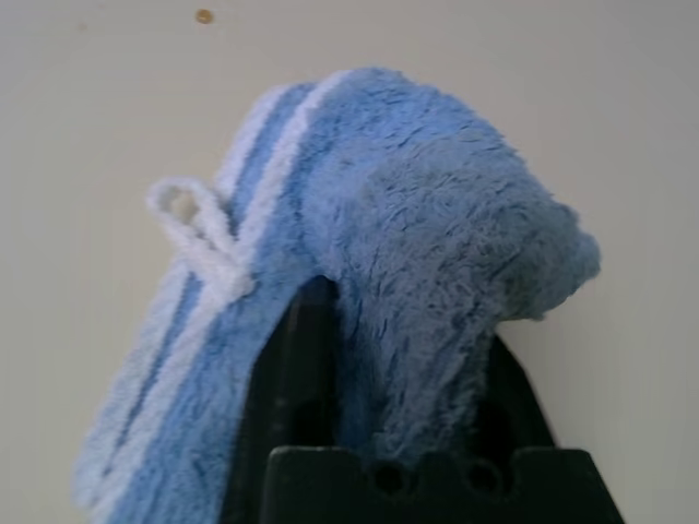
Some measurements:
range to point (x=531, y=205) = 10 centimeters
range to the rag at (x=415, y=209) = 10 centimeters
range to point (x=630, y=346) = 17 centimeters
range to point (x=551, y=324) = 16 centimeters
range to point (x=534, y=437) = 7 centimeters
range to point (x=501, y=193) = 10 centimeters
